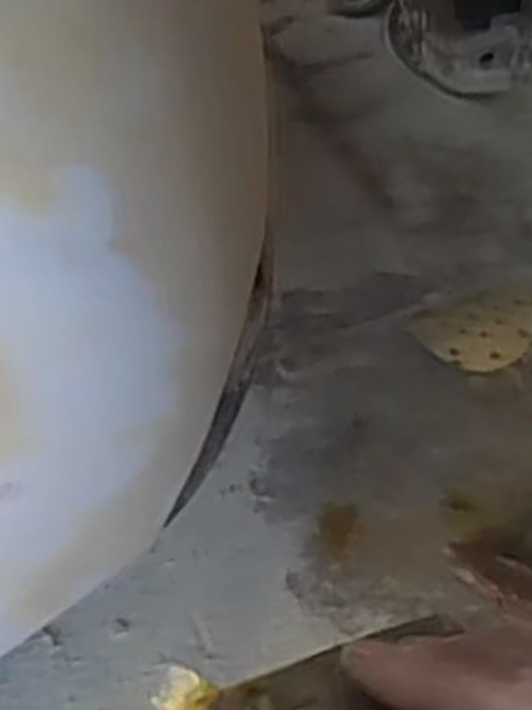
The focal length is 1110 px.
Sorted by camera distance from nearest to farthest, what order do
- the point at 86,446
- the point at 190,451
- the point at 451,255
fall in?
the point at 86,446
the point at 190,451
the point at 451,255

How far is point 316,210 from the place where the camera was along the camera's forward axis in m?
1.414

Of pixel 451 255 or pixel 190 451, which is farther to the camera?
pixel 451 255

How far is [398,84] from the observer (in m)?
1.554

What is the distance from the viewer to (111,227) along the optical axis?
1.368 ft

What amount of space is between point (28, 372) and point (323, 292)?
84.5 centimetres

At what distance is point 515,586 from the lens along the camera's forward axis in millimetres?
956

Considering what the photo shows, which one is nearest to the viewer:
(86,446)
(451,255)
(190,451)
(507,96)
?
(86,446)

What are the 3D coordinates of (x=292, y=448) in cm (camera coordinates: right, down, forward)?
(2.8, 9.5, 112.9)

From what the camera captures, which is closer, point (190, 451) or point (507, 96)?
point (190, 451)

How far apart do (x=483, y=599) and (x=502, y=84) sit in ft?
2.681

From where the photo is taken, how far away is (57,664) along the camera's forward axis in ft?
3.257

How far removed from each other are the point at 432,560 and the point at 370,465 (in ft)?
0.414

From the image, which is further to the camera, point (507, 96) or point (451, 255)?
point (507, 96)

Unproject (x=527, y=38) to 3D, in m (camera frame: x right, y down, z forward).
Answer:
(0.357, -0.431, 1.487)

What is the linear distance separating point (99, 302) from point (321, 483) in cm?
68.5

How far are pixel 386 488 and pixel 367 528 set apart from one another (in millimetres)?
45

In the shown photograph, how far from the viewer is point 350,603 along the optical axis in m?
1.007

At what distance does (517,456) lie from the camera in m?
1.081

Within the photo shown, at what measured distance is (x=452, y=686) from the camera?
0.286 metres

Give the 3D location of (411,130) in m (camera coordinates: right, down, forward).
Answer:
(0.197, -0.303, 1.485)

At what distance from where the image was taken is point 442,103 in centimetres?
148.4

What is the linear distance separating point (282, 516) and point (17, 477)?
2.033 feet
